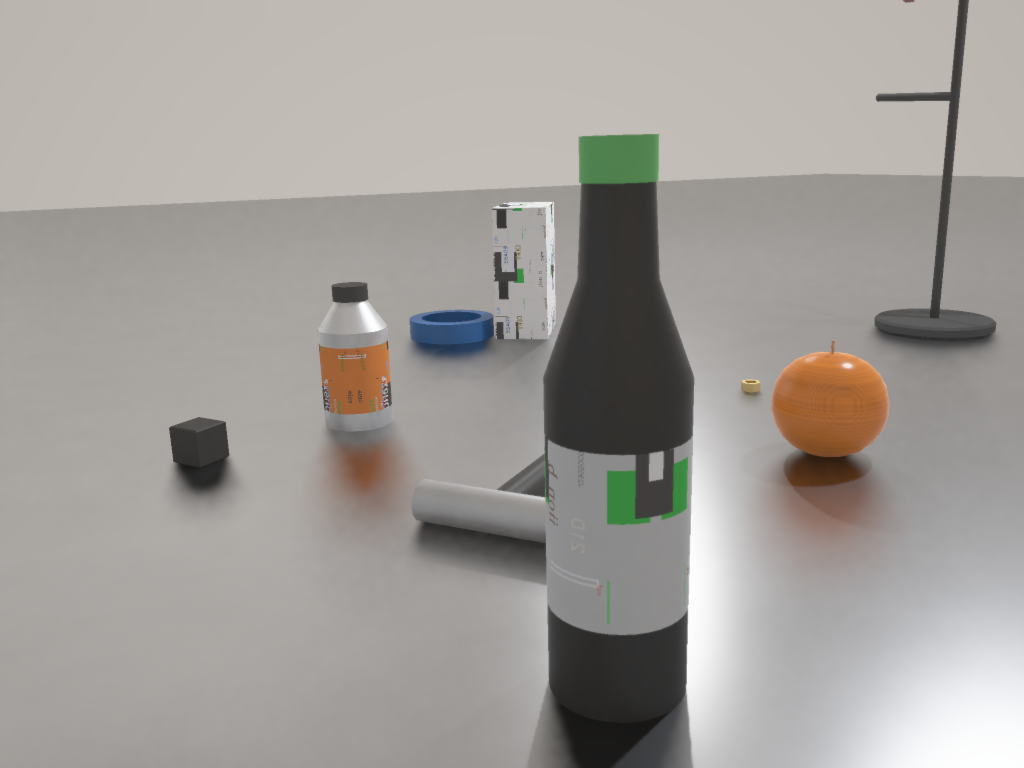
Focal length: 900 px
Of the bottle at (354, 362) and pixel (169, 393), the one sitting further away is pixel (169, 393).
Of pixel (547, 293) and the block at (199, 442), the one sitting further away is pixel (547, 293).
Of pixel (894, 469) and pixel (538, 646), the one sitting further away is pixel (894, 469).
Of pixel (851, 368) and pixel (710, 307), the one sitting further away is pixel (710, 307).
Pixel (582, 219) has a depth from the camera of 34 cm.
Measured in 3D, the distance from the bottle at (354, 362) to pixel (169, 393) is 26 cm.
